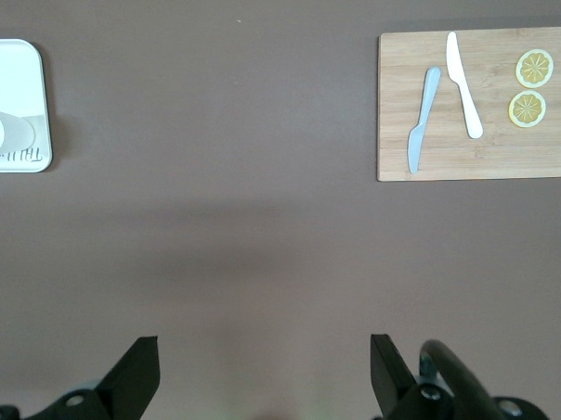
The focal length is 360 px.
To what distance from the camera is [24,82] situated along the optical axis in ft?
2.027

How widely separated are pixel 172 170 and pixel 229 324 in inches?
11.91

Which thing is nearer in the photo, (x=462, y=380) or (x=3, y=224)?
(x=462, y=380)

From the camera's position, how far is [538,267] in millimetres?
630

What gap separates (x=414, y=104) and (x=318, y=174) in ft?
0.645

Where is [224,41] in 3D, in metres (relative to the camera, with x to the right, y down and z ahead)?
(-0.093, -0.281, 0.596)

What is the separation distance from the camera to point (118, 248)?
0.663 m

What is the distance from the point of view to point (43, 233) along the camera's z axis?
66.5cm

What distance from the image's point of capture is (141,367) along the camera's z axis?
0.437 ft

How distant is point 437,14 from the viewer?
57.3 cm

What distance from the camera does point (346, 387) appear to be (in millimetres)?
685

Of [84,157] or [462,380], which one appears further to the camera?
[84,157]

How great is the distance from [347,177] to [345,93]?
142 mm

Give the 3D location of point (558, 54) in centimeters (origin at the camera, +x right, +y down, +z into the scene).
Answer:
(44.7, -25.1, 56.3)

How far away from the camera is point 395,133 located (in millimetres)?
596

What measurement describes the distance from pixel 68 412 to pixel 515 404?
4.79 inches

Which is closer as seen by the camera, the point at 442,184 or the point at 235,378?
the point at 442,184
